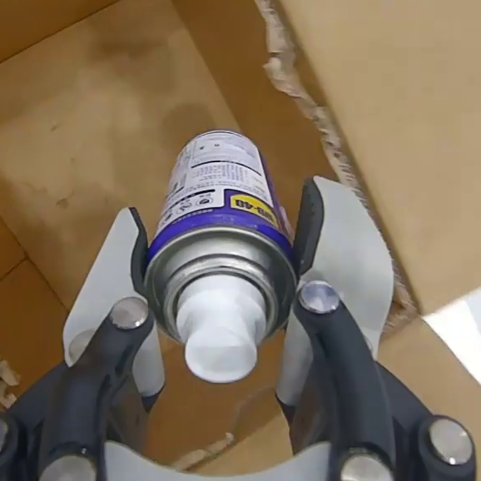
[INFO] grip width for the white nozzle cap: 0.020 m
